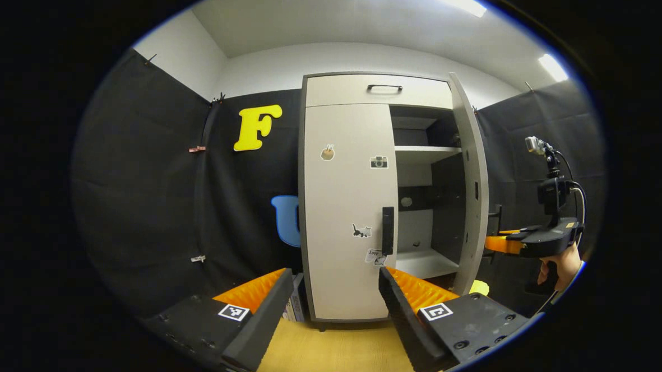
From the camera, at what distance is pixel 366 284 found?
46.9cm

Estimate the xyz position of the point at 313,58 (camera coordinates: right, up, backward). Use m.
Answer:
(-0.159, 1.238, -1.163)

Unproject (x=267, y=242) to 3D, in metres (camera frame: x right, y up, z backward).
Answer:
(-0.358, -0.360, -0.911)

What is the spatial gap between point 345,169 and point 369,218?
164 millimetres

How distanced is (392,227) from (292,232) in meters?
0.633

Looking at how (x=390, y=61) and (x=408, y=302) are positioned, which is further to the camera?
(x=390, y=61)

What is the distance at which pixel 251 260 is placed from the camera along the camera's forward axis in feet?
2.941

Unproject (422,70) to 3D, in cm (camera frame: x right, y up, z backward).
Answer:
(80.5, 116.3, -111.8)

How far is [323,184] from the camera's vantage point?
485 mm

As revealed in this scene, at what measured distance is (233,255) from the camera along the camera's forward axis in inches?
34.90

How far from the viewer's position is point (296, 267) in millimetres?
915

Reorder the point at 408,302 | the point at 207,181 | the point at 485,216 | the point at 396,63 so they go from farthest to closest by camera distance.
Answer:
the point at 396,63 → the point at 207,181 → the point at 485,216 → the point at 408,302

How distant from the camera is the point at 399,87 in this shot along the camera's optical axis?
47.7 cm

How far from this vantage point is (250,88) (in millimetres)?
1072

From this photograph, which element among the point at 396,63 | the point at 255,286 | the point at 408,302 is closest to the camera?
the point at 408,302

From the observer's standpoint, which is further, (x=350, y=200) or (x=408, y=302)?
(x=350, y=200)

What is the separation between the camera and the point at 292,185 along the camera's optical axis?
3.018 feet

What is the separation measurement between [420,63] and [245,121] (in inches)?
62.33

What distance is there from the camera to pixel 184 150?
2.365 feet

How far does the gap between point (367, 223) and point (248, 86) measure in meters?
1.382

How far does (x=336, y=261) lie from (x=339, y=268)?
0.028m

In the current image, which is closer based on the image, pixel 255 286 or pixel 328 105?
pixel 255 286

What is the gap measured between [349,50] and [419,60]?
0.663 m
